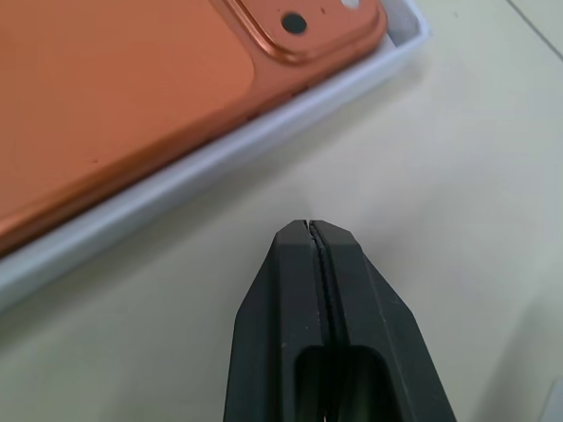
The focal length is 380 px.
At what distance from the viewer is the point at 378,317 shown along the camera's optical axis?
0.204ft

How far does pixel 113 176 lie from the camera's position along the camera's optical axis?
79 millimetres

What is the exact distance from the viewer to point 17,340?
0.083 meters

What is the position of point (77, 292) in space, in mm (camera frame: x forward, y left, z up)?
(87, 49, -20)

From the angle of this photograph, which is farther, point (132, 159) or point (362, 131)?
point (362, 131)

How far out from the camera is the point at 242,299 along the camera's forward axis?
0.098m

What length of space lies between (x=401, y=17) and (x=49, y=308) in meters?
0.131

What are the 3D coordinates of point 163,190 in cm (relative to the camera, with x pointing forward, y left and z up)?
(8.7, 2.8, 0.5)

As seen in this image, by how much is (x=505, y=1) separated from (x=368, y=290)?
0.532ft

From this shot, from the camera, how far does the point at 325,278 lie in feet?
0.229

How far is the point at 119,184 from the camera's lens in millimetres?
82

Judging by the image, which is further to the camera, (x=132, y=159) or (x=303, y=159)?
(x=303, y=159)

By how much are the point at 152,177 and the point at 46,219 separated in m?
0.023

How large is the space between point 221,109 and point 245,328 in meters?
0.051

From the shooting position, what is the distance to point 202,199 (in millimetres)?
101

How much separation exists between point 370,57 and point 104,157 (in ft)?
0.265

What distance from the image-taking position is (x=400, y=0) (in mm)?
118

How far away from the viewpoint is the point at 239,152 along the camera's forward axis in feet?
0.318

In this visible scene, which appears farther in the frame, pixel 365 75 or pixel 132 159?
pixel 365 75

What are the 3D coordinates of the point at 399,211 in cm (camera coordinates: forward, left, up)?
(11.9, -3.7, 0.0)
